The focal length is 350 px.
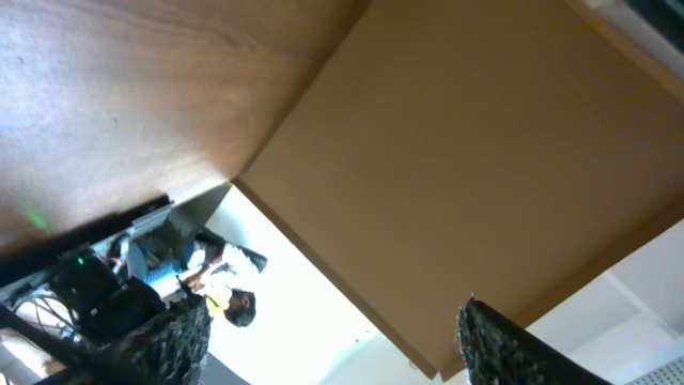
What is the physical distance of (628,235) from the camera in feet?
2.517

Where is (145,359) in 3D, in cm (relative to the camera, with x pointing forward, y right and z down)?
(6.6, -3.8, 3.2)

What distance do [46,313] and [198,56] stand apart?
1.287 ft

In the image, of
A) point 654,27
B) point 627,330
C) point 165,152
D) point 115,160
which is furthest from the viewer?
point 627,330

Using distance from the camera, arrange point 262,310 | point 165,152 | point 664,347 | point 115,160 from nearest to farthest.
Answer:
point 115,160 → point 165,152 → point 664,347 → point 262,310

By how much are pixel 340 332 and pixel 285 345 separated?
575 mm

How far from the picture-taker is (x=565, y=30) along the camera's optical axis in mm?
700

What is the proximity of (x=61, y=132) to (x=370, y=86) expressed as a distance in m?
0.635

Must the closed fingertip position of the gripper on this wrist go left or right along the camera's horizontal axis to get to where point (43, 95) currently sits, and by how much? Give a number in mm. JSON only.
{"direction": "left", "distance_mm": 239}

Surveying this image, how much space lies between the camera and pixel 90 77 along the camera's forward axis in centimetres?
30.0

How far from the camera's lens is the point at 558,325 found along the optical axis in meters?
2.587

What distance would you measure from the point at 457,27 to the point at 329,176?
18.00 inches

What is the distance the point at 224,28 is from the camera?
0.405 metres

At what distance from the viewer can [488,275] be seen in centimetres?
87.5

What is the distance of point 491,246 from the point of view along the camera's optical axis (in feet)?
2.801

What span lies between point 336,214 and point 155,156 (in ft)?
1.711

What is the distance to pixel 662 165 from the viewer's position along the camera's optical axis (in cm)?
71.9

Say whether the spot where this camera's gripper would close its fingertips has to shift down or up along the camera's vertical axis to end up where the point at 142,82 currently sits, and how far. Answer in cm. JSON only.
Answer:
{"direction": "up", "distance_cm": 14.9}

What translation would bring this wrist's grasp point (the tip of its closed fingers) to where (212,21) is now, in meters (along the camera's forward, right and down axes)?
(0.281, -0.142, -0.220)

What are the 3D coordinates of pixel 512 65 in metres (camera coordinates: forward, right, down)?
(0.739, 0.364, -0.273)

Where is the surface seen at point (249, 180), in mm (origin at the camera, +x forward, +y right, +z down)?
(981, -263, -36)

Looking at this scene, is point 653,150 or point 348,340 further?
point 348,340

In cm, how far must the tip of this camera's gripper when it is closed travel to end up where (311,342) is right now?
321.3

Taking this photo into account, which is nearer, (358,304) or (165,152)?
(165,152)

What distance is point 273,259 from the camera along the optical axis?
2930 millimetres

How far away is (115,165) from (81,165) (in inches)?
2.08

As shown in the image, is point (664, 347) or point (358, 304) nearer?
point (358, 304)
